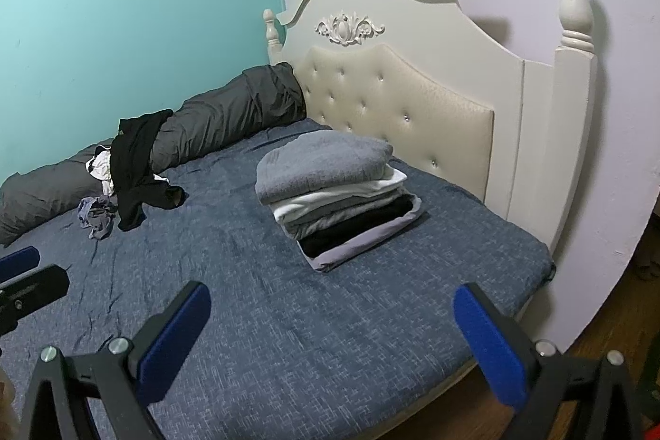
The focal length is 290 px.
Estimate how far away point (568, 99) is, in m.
0.339
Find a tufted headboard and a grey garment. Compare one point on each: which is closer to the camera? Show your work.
Tufted headboard: pixel (387, 58), depth ≈ 69.2 cm
Grey garment: pixel (321, 159), depth ≈ 50.5 cm
Comparison: 50.5 < 69.2
Closer: grey garment
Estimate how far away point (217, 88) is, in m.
1.265
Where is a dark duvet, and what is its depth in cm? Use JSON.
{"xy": [303, 358], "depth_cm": 38.1}
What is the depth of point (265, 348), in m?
0.405
